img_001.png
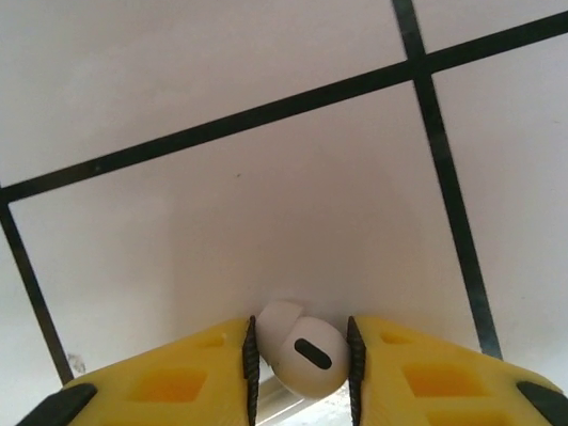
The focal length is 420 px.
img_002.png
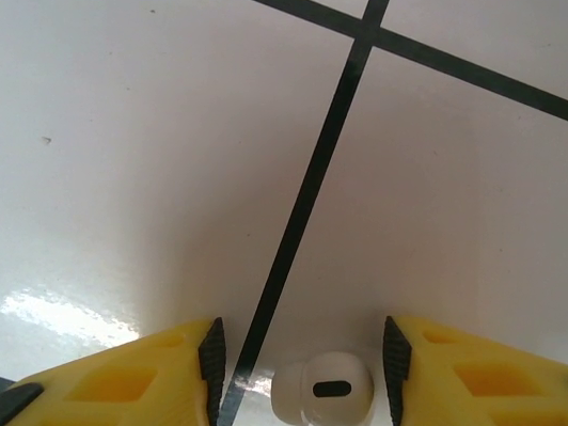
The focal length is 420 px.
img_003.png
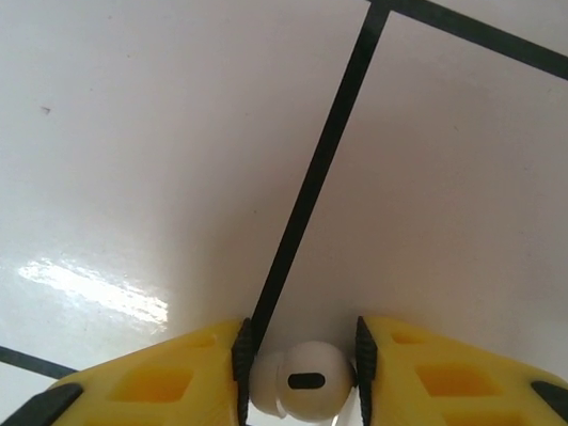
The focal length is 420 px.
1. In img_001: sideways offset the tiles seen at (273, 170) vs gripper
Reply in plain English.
6 mm left, roughly.
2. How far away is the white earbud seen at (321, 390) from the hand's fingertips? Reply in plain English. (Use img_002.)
11 mm.
